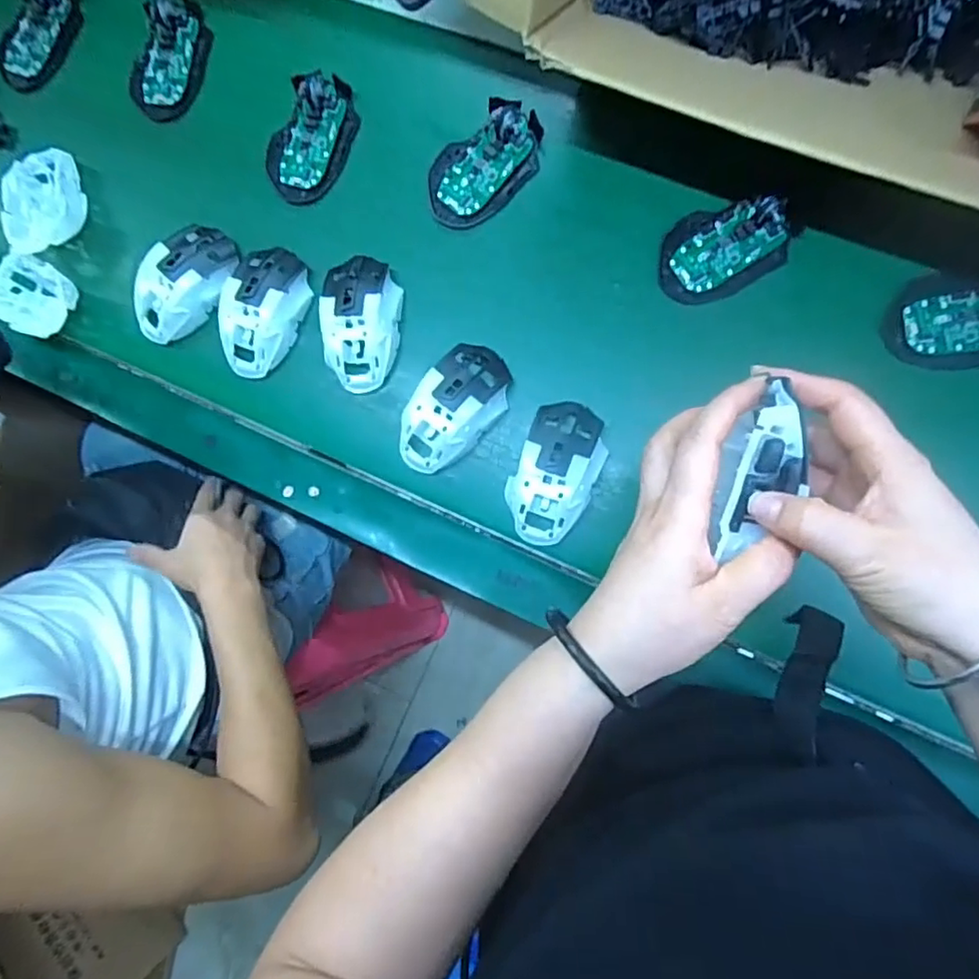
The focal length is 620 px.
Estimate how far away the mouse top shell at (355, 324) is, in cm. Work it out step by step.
Edges: (365, 255), (353, 394)
Actual size ~ 12.1 cm
Apparent size = sqrt((365 - 353)**2 + (394 - 255)**2) = 140 px
Depth = focal length * actual size / apparent size = 620 * 12.1 / 140 = 53.6 cm
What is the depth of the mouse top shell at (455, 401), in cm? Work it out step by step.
Edges: (499, 356), (404, 462)
Actual size ~ 12.0 cm
Apparent size = sqrt((499 - 404)**2 + (462 - 356)**2) = 142 px
Depth = focal length * actual size / apparent size = 620 * 12.0 / 142 = 52.4 cm
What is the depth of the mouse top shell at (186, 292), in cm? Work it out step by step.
Edges: (209, 227), (151, 342)
Actual size ~ 11.8 cm
Apparent size = sqrt((209 - 151)**2 + (342 - 227)**2) = 129 px
Depth = focal length * actual size / apparent size = 620 * 11.8 / 129 = 56.7 cm
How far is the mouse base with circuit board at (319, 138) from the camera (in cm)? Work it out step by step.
Edges: (335, 74), (289, 203)
Actual size ~ 12.5 cm
Apparent size = sqrt((335 - 289)**2 + (203 - 74)**2) = 137 px
Depth = focal length * actual size / apparent size = 620 * 12.5 / 137 = 56.6 cm
